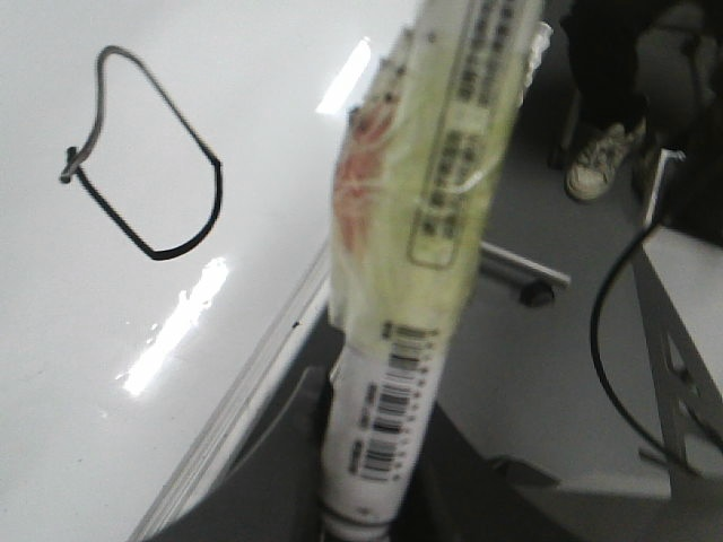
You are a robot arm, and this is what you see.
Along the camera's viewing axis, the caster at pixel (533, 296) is 131.3 centimetres out.
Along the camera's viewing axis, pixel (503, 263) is 135.6 centimetres out.
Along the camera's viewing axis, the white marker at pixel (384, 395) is 7.5 centimetres out.
